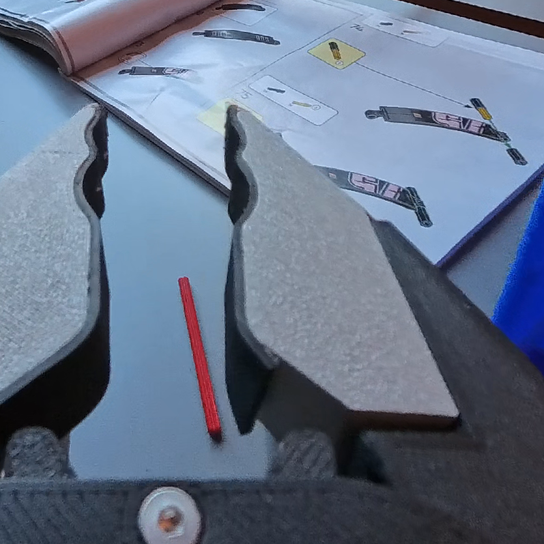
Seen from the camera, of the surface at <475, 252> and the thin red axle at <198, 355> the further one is the surface at <475, 252>.
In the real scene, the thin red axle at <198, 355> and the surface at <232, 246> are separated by 112 millimetres, point to point.
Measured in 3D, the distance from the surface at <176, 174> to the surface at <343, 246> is 188 millimetres.
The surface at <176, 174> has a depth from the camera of 265 millimetres.
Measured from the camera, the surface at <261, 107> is 291 millimetres away.
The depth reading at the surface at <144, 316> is 212 millimetres.
